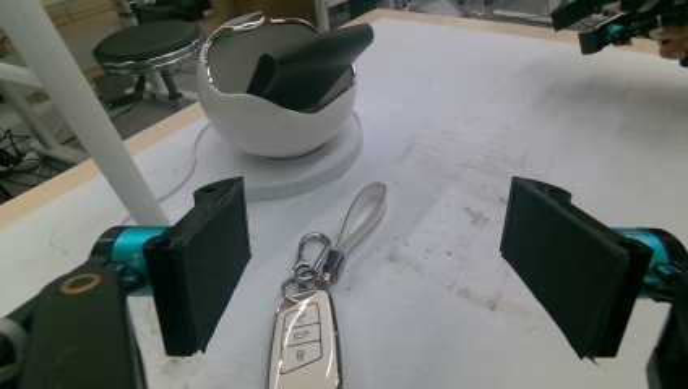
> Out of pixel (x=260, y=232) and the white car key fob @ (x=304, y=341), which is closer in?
That would be the white car key fob @ (x=304, y=341).
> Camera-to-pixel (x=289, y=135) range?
I'd estimate 275 millimetres.
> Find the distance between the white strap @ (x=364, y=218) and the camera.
Roughly 269 millimetres.
